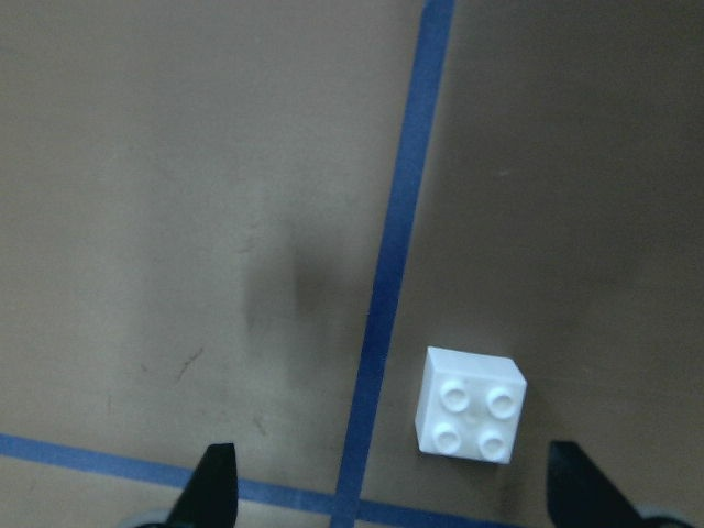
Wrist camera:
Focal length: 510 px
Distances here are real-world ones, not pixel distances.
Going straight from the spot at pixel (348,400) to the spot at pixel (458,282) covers 2.5 inches.
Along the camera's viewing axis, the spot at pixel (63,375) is 7.9 inches out.
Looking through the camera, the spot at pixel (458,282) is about 7.3 inches away.
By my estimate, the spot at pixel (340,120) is 6.8 inches from the camera.
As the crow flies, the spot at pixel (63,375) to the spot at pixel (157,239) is 2.8 inches.
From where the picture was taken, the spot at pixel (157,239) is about 7.3 inches away.
